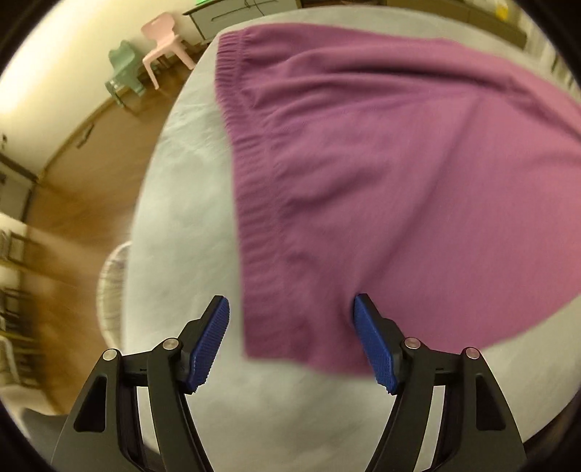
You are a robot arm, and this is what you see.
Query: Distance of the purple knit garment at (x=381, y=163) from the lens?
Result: 5.0 in.
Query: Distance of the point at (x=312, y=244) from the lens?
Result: 4.9 in.
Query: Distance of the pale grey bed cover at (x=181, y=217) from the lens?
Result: 5.6 in.
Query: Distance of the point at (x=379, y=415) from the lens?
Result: 3.5 in.
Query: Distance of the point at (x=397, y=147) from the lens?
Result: 5.1 in.
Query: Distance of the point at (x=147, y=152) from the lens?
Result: 38.2 in.
